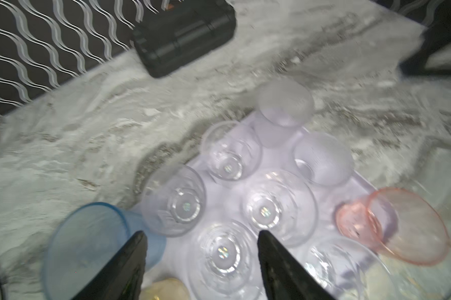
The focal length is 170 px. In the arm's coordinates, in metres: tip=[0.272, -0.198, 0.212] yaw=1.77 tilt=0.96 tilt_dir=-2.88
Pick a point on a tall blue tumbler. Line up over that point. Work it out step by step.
Tall blue tumbler: pixel (76, 239)
Spot straight below the gripper: (215, 239)
Offset right in the image ≈ -0.130 m
Offset up in the image ≈ 0.001 m
Image right, in the arm's axes = (cos(yaw), sin(yaw)) = (cos(1.77), sin(1.77)) = (-0.198, 0.980)
Image up, in the arm's axes = (-sin(yaw), cos(yaw)) = (-0.980, -0.198)
Move = offset right · image right + offset up · image up = -0.130 · (-0.198, 0.980) + 0.001 · (-0.980, -0.198) = (0.025, -0.128) m
New position = tip + move = (0.272, -0.198) + (0.025, -0.128) = (0.297, -0.326) m
Length of the move = √(0.025² + (-0.128)²) = 0.130 m
Lined up to begin with (within 0.02 m)? 0.130 ≥ 0.02, so no
